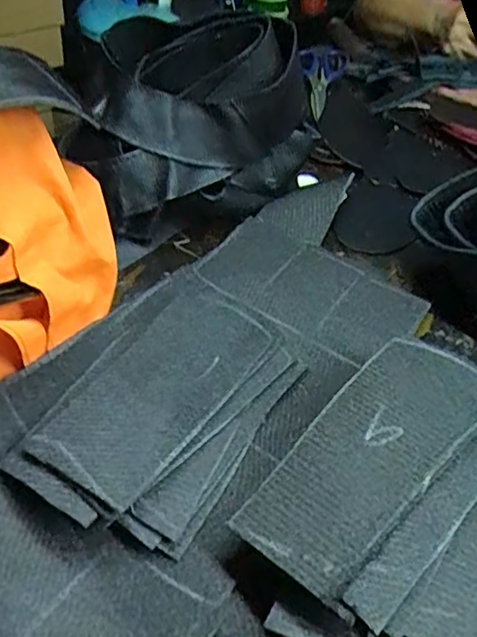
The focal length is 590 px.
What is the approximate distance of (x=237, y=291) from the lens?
501 millimetres

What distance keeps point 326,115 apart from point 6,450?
55.9 centimetres

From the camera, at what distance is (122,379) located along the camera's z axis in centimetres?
38.3

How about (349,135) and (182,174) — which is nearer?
(182,174)

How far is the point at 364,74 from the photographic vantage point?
0.81 m

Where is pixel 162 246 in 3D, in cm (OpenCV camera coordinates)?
(-7.3, -6.9, 55.9)

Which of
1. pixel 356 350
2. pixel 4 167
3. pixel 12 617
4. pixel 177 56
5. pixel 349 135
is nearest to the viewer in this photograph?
pixel 12 617

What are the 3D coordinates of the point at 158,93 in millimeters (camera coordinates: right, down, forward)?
(-69, -193, 502)

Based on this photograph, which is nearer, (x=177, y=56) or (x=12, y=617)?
(x=12, y=617)

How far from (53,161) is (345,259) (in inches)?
11.24

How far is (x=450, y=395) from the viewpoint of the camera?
1.218 ft

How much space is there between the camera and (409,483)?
32.8 cm

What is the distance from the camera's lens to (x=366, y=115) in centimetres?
75.0

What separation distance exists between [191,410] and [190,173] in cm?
24.2

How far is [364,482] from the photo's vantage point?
1.097 ft

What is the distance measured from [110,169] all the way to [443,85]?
1.540 feet

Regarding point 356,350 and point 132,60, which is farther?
point 132,60

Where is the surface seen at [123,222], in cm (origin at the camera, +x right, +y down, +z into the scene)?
(-10.6, -8.8, 53.5)

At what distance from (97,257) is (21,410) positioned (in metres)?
0.11

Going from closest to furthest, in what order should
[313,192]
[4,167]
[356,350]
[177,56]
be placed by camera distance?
[4,167] < [356,350] < [177,56] < [313,192]

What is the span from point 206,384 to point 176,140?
0.24 m

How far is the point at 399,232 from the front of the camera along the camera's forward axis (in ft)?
1.92

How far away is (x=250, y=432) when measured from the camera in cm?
40.1
